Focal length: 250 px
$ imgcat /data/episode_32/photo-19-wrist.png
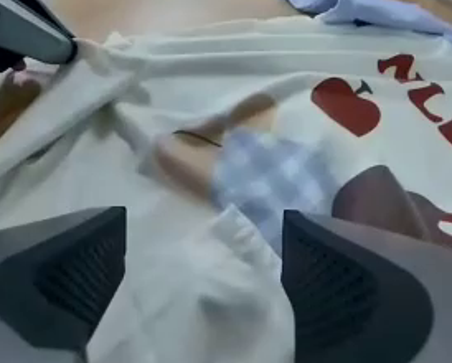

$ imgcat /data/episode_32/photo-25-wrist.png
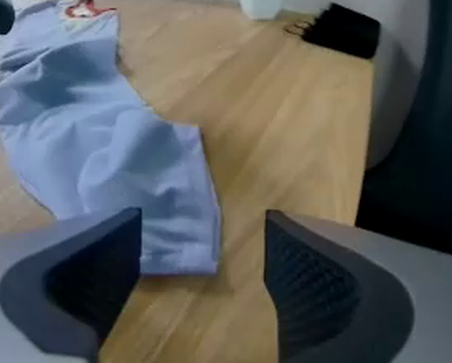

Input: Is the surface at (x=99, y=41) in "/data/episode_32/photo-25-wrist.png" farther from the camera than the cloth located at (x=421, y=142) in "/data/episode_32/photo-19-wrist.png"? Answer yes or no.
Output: Yes
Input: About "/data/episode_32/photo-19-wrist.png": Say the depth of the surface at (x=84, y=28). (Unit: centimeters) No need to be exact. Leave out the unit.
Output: 23
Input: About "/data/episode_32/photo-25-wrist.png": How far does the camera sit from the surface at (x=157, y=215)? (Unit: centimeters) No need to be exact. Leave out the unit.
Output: 17
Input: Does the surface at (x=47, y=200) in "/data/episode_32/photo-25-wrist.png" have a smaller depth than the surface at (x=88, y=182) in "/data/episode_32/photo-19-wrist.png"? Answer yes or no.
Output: No
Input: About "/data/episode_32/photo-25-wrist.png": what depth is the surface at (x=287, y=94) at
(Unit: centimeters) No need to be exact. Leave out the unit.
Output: 27
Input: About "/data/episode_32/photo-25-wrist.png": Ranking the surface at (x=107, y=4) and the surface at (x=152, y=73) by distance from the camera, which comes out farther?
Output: surface at (x=107, y=4)
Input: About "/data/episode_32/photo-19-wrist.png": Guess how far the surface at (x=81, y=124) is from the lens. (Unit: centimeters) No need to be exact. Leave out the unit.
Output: 16
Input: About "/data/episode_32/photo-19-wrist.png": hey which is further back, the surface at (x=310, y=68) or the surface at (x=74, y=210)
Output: surface at (x=310, y=68)
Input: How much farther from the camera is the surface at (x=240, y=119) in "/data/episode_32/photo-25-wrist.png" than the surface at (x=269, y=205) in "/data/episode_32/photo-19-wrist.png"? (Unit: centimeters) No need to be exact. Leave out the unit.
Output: 10
